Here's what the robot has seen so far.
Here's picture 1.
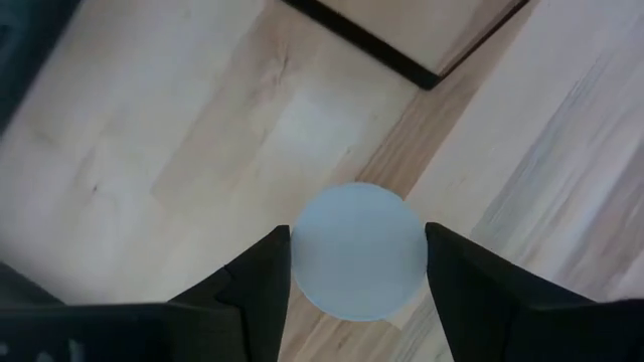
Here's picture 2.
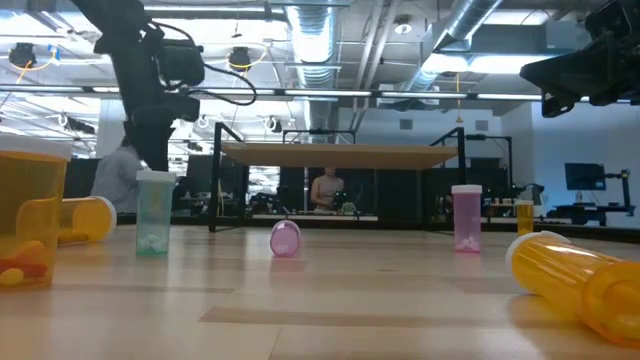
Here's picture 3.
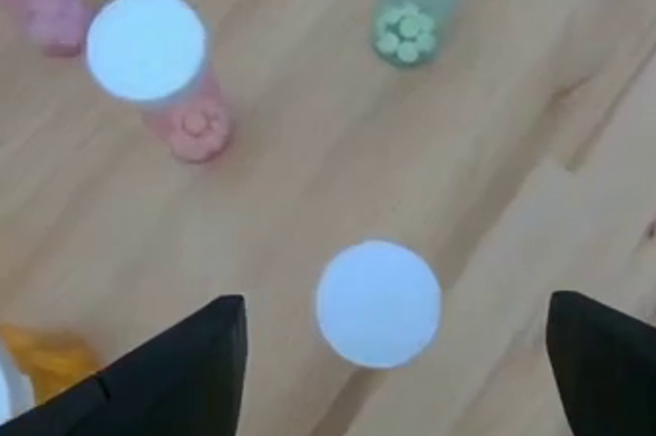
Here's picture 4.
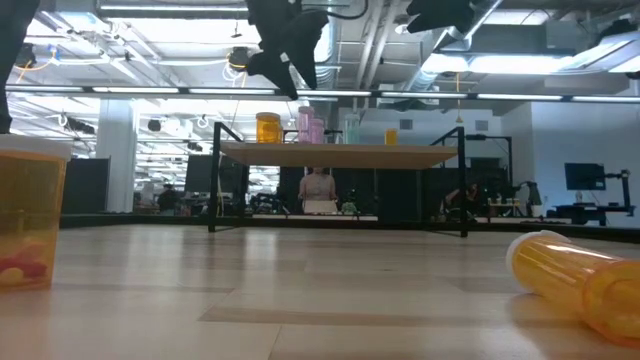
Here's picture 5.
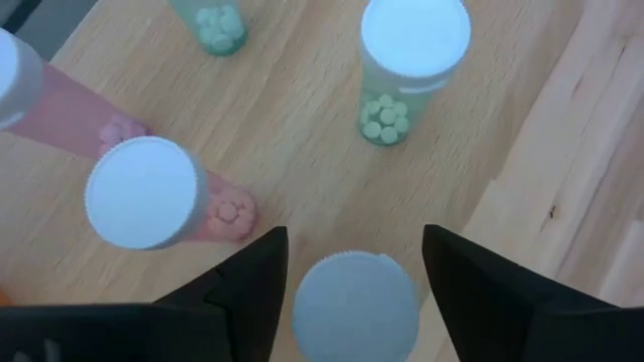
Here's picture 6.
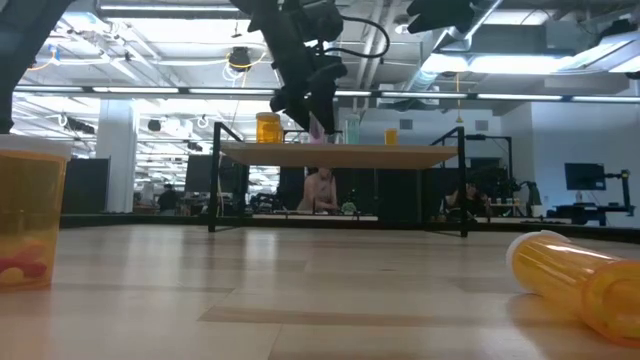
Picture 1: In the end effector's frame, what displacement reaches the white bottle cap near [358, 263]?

Right by 0.0cm; down by 0.2cm; back by 1.1cm

